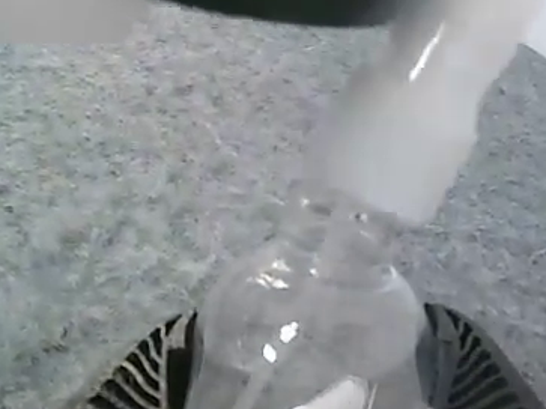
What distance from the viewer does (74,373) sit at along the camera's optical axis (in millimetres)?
226

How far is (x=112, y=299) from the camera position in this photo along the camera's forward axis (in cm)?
24.4

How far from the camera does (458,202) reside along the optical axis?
0.30 metres

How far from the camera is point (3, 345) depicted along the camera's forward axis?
0.23m

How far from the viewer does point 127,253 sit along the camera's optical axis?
0.841ft

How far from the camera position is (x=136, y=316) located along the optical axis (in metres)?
0.24

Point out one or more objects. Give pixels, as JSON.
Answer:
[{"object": "clear bottle", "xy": [334, 280]}]

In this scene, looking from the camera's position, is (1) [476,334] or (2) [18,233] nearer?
(1) [476,334]

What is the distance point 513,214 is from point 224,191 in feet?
0.42

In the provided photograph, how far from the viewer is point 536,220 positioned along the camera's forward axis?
29.8 cm

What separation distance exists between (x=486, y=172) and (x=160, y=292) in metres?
0.16

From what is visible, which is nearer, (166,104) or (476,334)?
(476,334)

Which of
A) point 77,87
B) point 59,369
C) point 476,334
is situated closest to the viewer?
point 476,334

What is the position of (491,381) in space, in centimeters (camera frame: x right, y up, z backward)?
(3.4, -2.7, -10.3)

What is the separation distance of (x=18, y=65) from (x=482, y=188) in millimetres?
217

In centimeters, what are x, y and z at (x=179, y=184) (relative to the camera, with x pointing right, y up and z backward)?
(-3.8, 0.8, -28.1)

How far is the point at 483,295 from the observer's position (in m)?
0.27

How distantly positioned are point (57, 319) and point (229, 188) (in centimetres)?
8.4
